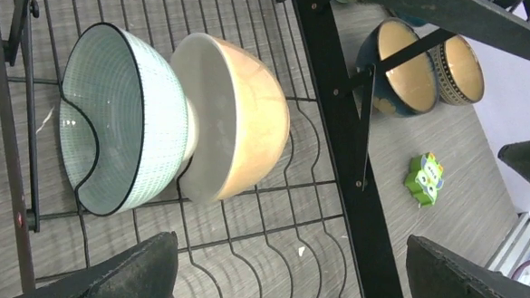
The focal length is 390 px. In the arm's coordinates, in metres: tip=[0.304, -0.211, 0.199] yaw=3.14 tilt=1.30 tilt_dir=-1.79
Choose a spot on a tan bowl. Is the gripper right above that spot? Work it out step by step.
Tan bowl: pixel (231, 87)
Going straight down, the gripper lands at: (137, 285)
Error right in the picture: about 0.002 m
Error up in the picture: about 0.102 m
Picture right, in the arm's axes = (cos(yaw), sin(yaw)) = (cos(3.14), sin(3.14)) = (-1.000, 0.002)
Picture up, in the arm's axes = (-sin(yaw), cos(yaw)) = (-0.002, -1.000)
Move = error right * picture right + error up * picture up = 0.002 * (-1.000, 0.002) + 0.102 * (-0.002, -1.000) = (-0.002, -0.102) m
New position = tip + move = (0.304, -0.211) + (-0.002, -0.102) = (0.302, -0.313) m
Length of the move = sqrt((-0.002)^2 + (-0.102)^2) = 0.102 m
Lined up (within 0.02 m)? 0.102 >= 0.02, so no
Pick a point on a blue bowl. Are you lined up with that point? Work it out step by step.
Blue bowl: pixel (405, 96)
Going straight down, the gripper lands at: (137, 285)
Error right in the picture: about 0.252 m
Error up in the picture: about 0.228 m
Picture right, in the arm's axes = (cos(yaw), sin(yaw)) = (cos(3.14), sin(3.14)) = (-1.000, 0.002)
Picture up, in the arm's axes = (-sin(yaw), cos(yaw)) = (-0.002, -1.000)
Move = error right * picture right + error up * picture up = 0.252 * (-1.000, 0.002) + 0.228 * (-0.002, -1.000) = (-0.252, -0.227) m
New position = tip + move = (0.304, -0.211) + (-0.252, -0.227) = (0.052, -0.438) m
Length of the move = sqrt((-0.252)^2 + (-0.227)^2) = 0.339 m
Lined up (within 0.02 m)? 0.339 >= 0.02, so no
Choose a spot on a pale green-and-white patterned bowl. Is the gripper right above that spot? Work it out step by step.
Pale green-and-white patterned bowl: pixel (122, 102)
Going straight down, the gripper lands at: (137, 285)
Error right in the picture: about -0.041 m
Error up in the picture: about 0.110 m
Picture right, in the arm's axes = (cos(yaw), sin(yaw)) = (cos(3.14), sin(3.14)) = (-1.000, 0.002)
Picture up, in the arm's axes = (-sin(yaw), cos(yaw)) = (-0.002, -1.000)
Move = error right * picture right + error up * picture up = -0.041 * (-1.000, 0.002) + 0.110 * (-0.002, -1.000) = (0.041, -0.110) m
New position = tip + move = (0.304, -0.211) + (0.041, -0.110) = (0.345, -0.321) m
Length of the move = sqrt(0.041^2 + (-0.110)^2) = 0.117 m
Lined up (within 0.02 m)? 0.117 >= 0.02, so no
